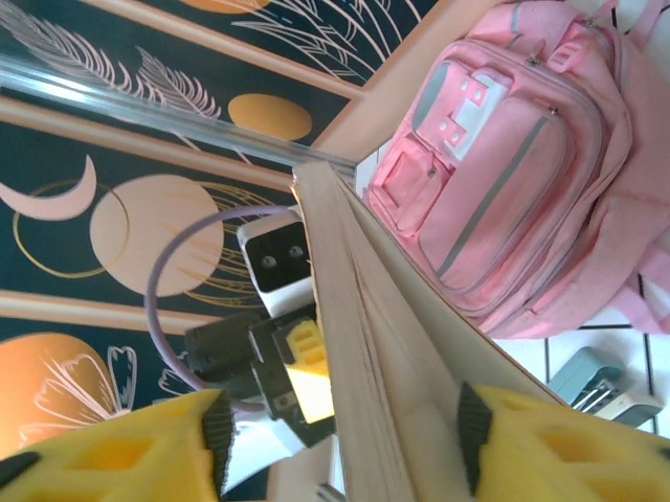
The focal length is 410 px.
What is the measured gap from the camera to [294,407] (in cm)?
26.8

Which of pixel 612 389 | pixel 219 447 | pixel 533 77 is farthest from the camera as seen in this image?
pixel 533 77

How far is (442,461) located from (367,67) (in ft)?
2.329

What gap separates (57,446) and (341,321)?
64mm

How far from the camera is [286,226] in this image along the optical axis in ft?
0.833

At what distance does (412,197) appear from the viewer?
600 mm

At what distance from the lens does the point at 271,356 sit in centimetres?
26.1

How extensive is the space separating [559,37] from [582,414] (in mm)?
507

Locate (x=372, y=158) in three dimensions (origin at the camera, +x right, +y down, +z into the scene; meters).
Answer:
(0.083, -0.216, 0.919)

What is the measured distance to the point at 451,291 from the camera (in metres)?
0.493

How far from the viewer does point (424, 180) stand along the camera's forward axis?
0.586 meters

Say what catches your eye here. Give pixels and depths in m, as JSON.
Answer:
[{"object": "student bag", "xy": [503, 178], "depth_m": 0.442}]

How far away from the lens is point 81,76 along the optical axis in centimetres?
78.1

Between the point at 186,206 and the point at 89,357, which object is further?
the point at 186,206

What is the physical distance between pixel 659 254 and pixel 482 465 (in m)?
0.365

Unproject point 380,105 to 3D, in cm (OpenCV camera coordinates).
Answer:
(8.7, -28.6, 78.4)

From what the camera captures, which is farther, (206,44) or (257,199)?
(257,199)

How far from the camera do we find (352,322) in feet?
0.350
